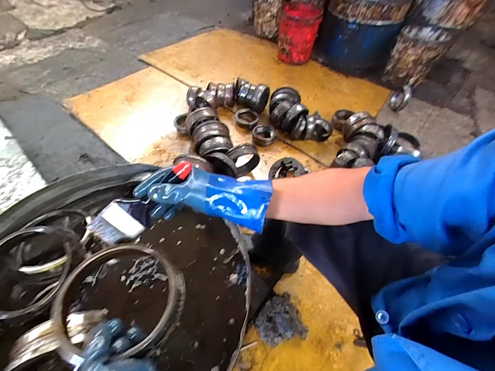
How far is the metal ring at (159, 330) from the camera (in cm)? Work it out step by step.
Edges: (51, 306), (183, 306)
True size parallel to the image plane ≈ 20.3 cm
Size in pixels = 183 - 51 = 132 px
Focal length ≈ 230 px
Depth = focal length · true size / size in pixels = 230 · 20.3 / 132 = 35.4 cm
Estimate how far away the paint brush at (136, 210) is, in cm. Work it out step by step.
Edges: (101, 240), (189, 162)
True size parallel to the image plane ≈ 19.9 cm
Size in pixels = √((189 - 101)² + (240 - 162)²) = 118 px
Depth = focal length · true size / size in pixels = 230 · 19.9 / 118 = 38.8 cm
